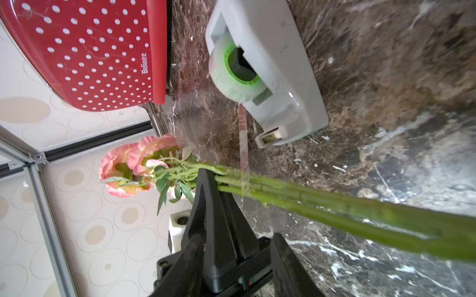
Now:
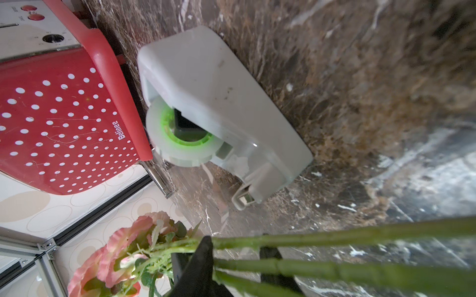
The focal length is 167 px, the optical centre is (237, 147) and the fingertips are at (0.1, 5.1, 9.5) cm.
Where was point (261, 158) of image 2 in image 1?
[292, 110]
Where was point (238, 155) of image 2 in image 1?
[273, 102]
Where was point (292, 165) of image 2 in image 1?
[313, 121]
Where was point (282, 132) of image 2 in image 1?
[313, 95]
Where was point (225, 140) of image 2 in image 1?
[269, 86]
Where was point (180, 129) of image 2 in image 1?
[238, 65]
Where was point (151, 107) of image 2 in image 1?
[218, 40]
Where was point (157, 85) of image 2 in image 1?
[230, 22]
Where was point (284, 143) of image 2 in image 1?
[312, 103]
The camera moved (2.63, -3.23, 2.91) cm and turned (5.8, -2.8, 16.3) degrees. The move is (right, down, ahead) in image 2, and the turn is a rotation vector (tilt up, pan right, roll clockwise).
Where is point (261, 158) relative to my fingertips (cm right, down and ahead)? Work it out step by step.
In image 1: (292, 110)
Lens distortion: small
With the camera's turn undone = (292, 110) rotated by (-5.8, 2.8, -16.3) degrees = (290, 112)
Shift in y = 112 − 158 = -46 px
Pixels from centre = 112 − 147 = -35 px
Depth = (focal length × move down − pixels from centre × move ahead) ÷ shift = (167 × (-3.23) − (-35) × 2.91) ÷ (-46) = (-539.41 − (-101.85)) ÷ (-46) = -437.56 ÷ (-46) = 9.5 cm
Right of the camera = (x − centre x) × depth ÷ focal length = (261 − 237) × 9.5 ÷ 167 = 1.4 cm
Down from the camera = (y − centre y) × depth ÷ focal length = (158 − 147) × 9.5 ÷ 167 = 0.6 cm
From the fingertips = (right, down, depth) − fingertips = (1.4, 0.6, 9.5) − (0.1, 5.1, 9.5) = (1.3, -4.5, 0.0) cm
Between the fingers? no
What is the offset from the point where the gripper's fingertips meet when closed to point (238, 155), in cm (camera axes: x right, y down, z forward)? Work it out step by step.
In image 1: (273, 102)
Lens distortion: small, but non-square pixels can throw off triangulation
Depth ≈ 10.9 cm
Right of the camera = (x − centre x) × depth ÷ focal length = (238 − 237) × 10.9 ÷ 167 = 0.1 cm
Down from the camera = (y − centre y) × depth ÷ focal length = (155 − 147) × 10.9 ÷ 167 = 0.5 cm
From the fingertips = (right, down, depth) − fingertips = (0.1, 0.5, 10.9) − (0.1, 5.1, 9.5) = (0.0, -4.6, 1.4) cm
Between the fingers? no
